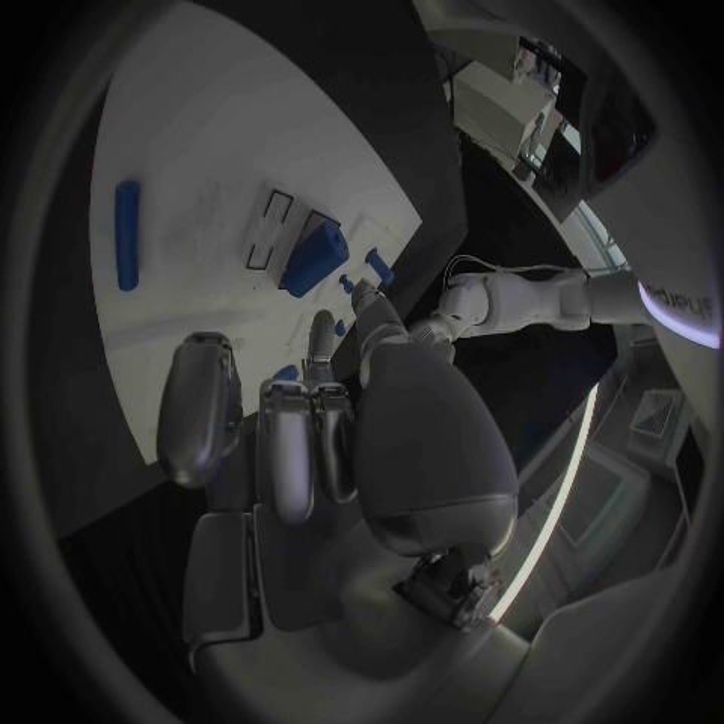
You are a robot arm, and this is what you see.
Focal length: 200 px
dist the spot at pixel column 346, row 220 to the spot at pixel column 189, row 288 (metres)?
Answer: They're about 0.165 metres apart.
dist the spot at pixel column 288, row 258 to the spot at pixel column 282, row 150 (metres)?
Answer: They're about 0.084 metres apart.
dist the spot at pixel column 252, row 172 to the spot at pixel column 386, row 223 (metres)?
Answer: They're about 0.202 metres apart.
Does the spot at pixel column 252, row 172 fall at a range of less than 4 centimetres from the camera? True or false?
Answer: false
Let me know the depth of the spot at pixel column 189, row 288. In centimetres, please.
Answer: Around 12.4 centimetres.
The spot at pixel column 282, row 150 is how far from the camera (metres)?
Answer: Its depth is about 0.107 metres.
